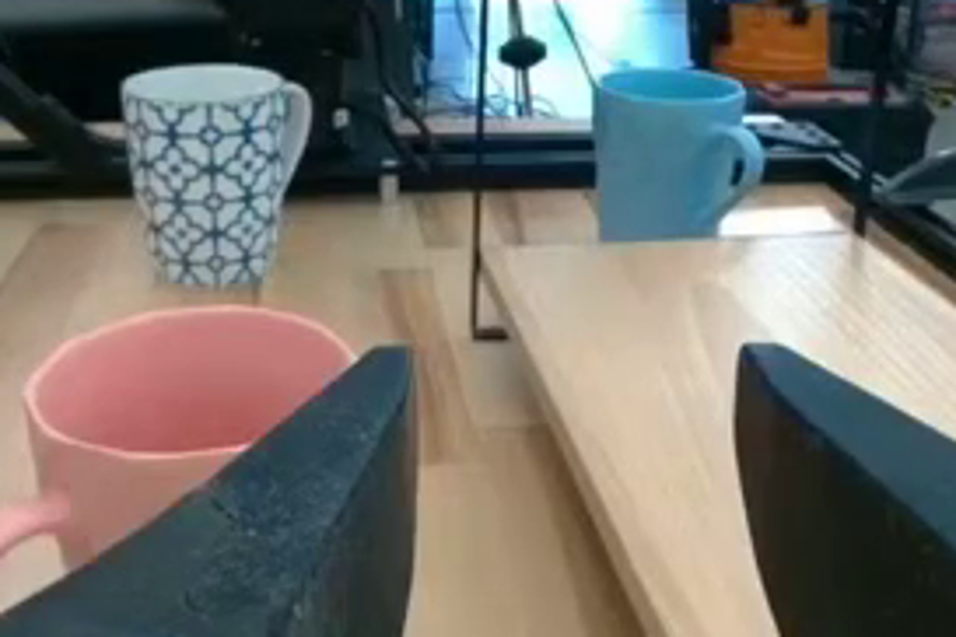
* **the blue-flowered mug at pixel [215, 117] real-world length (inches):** 5
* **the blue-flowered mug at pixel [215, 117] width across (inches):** 3
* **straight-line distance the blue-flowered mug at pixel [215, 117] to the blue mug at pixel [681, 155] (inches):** 10
